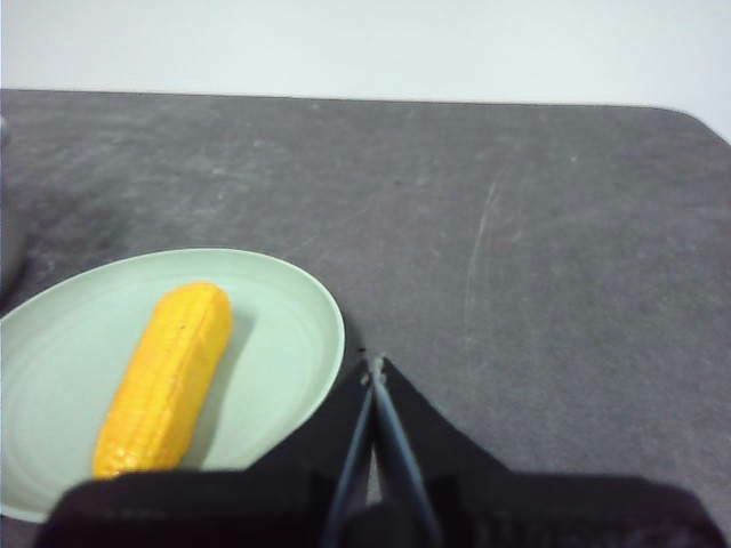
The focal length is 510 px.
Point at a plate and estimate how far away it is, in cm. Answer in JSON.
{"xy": [291, 341], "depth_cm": 31.1}
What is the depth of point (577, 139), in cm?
61.3
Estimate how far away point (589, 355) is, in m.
0.308
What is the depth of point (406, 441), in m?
0.088
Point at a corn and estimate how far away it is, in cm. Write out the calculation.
Position in the image: (165, 377)
Edges: (127, 369), (203, 401)
Size in pixels = sqrt((203 - 127)^2 + (401 - 369)^2) = 82 px
True size: about 3.9 cm
Depth = focal length * true size / size in pixels = 510 * 3.9 / 82 = 24.3 cm
